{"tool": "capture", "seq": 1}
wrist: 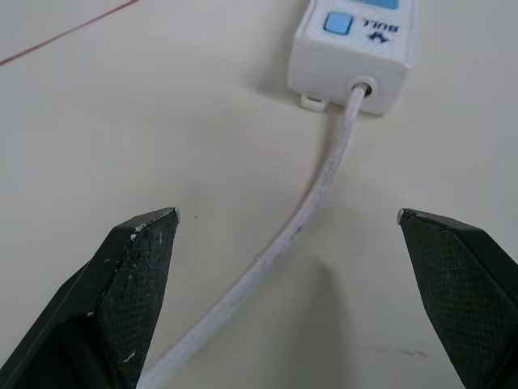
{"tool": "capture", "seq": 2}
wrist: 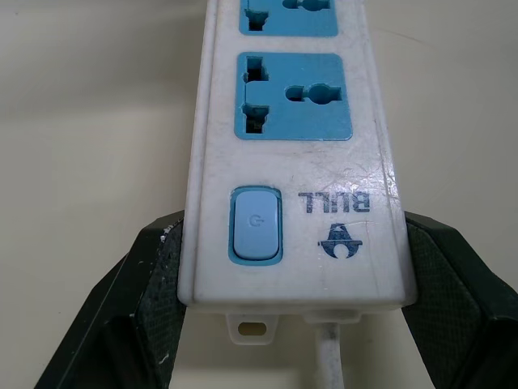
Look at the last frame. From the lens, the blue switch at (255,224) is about 8 cm away.
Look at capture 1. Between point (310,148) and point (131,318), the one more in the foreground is point (131,318).
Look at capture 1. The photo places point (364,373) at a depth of 10 cm.
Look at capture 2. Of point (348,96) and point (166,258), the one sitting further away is point (348,96).
